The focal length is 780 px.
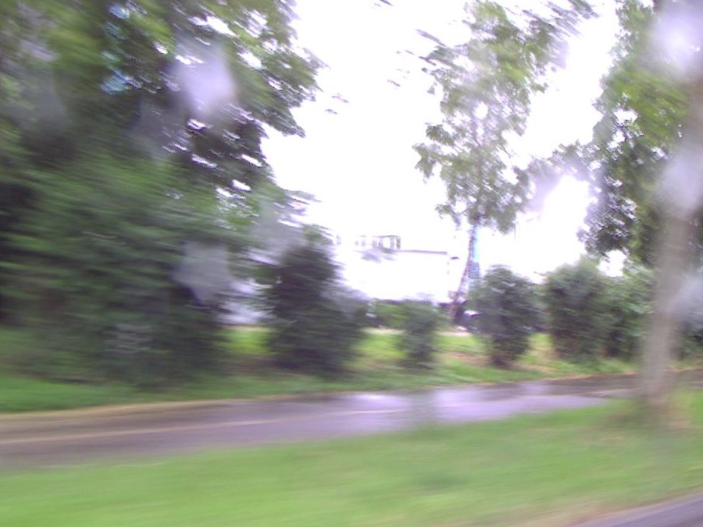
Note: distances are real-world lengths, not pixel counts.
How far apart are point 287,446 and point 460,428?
239 cm

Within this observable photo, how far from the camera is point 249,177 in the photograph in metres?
25.3

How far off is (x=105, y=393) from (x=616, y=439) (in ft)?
23.5

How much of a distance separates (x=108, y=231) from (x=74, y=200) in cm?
63

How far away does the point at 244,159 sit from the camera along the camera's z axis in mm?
25515

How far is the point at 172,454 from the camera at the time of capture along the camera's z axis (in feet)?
24.7

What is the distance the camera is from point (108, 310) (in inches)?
465

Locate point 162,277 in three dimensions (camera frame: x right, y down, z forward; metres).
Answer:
(-2.79, 0.22, 11.90)

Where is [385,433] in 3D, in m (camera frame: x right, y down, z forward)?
(0.40, 1.92, 8.96)

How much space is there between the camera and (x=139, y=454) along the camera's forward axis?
701 cm

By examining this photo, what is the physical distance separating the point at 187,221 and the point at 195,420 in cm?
398

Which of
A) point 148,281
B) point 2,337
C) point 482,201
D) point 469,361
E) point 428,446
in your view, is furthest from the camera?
point 482,201

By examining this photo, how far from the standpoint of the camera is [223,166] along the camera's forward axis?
22477mm

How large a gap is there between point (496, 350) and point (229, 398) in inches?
317

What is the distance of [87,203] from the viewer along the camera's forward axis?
1190 cm

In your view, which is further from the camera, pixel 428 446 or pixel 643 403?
pixel 643 403

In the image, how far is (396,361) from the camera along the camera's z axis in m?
16.6

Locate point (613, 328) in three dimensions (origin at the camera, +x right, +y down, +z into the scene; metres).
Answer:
(7.42, 1.74, 21.27)

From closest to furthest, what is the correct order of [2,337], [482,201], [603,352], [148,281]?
[148,281] → [2,337] → [603,352] → [482,201]

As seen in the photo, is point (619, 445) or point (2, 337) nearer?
point (619, 445)

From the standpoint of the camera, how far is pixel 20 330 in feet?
38.6

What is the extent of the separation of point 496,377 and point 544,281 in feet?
9.84

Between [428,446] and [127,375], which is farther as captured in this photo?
[127,375]
